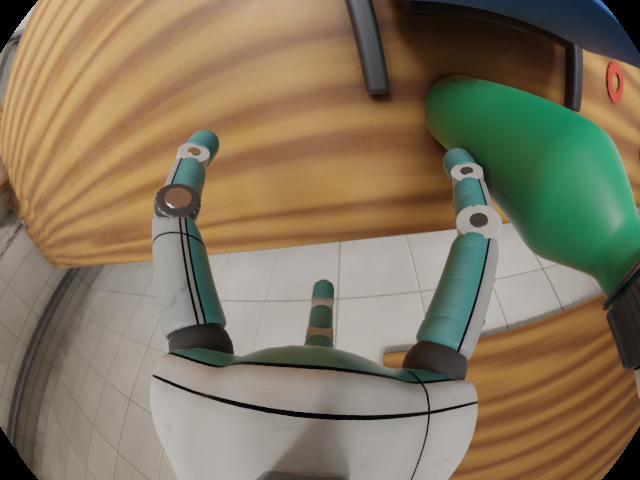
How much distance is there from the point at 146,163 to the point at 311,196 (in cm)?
20.4

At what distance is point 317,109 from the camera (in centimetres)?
15.9

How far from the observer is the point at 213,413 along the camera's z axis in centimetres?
2.3

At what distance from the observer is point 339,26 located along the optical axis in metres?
0.109

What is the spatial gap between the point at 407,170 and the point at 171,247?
19.4cm

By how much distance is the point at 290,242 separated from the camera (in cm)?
26.6

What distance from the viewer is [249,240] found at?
0.886 feet

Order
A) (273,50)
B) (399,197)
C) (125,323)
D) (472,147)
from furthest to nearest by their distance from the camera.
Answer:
(125,323) > (399,197) > (273,50) > (472,147)

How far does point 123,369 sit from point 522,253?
4.303ft

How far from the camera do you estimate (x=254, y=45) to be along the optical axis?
12.1cm

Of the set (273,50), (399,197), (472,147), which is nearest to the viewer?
(472,147)

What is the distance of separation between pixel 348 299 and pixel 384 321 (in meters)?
0.105

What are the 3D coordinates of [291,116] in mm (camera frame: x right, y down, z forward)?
(-24, -102, 164)

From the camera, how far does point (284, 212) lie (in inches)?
9.27

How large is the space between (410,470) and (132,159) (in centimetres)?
32.9

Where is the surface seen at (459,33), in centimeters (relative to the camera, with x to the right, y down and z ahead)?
(10.8, -16.0, 9.4)

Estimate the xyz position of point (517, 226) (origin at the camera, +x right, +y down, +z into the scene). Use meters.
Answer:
(0.081, -0.006, 0.066)

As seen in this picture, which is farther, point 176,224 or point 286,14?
point 286,14

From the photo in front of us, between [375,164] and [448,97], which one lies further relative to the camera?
[375,164]

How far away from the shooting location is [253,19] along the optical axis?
10.5 cm

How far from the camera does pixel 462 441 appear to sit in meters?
0.027

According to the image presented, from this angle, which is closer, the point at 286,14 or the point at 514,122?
the point at 514,122

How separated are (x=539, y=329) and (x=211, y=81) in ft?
2.217
